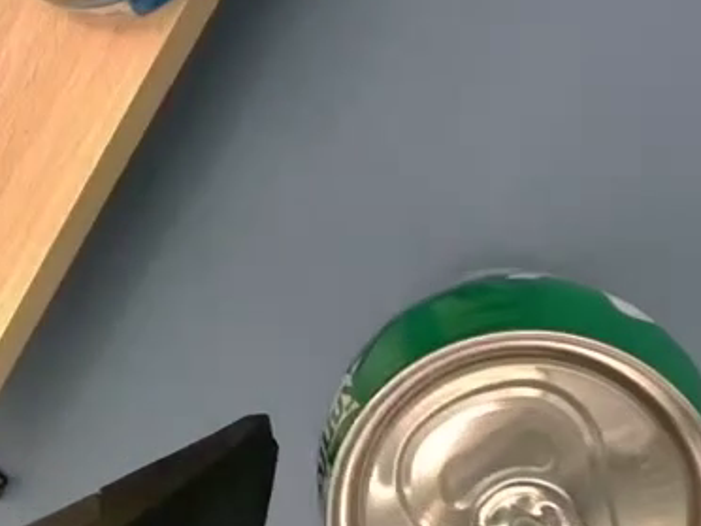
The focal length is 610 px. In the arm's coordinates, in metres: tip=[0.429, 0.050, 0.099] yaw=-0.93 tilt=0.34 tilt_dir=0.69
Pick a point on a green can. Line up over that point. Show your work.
Green can: pixel (528, 489)
Spot straight below the gripper: (491, 446)
Error right in the picture ~ 0.003 m
Error up in the picture ~ -0.001 m
Picture right, in the arm's axes = (cos(yaw), sin(yaw)) = (cos(-0.93), sin(-0.93)) = (0.598, -0.802)
Picture up, in the arm's axes = (-sin(yaw), cos(yaw)) = (0.802, 0.598)
Move = error right * picture right + error up * picture up = 0.003 * (0.598, -0.802) + (-0.001) * (0.802, 0.598) = (0.001, -0.003) m
Goal = tip + move = (0.429, 0.050) + (0.001, -0.003) = (0.430, 0.047) m
Distance to move = sqrt(0.001**2 + (-0.003)**2) = 0.003 m
Lined up before moving (within 0.02 m)? 0.003 < 0.02, so yes
